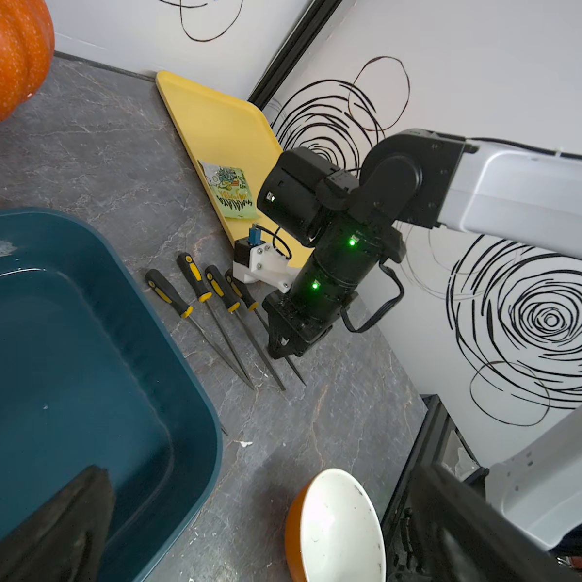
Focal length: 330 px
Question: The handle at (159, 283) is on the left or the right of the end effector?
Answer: left

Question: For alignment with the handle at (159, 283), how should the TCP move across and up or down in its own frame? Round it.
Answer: left 11 cm, down 6 cm

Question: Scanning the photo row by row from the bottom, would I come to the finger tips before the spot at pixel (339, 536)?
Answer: no

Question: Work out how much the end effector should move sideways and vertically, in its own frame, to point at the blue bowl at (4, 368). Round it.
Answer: left 19 cm, down 7 cm

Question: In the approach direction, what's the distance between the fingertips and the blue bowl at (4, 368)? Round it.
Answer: 13 cm

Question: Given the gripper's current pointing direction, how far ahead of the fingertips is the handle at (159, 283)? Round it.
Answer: 26 cm

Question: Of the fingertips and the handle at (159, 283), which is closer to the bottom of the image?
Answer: the fingertips

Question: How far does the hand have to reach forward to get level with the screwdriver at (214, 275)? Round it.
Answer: 31 cm

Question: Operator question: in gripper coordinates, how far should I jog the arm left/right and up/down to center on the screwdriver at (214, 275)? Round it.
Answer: left 6 cm, down 8 cm

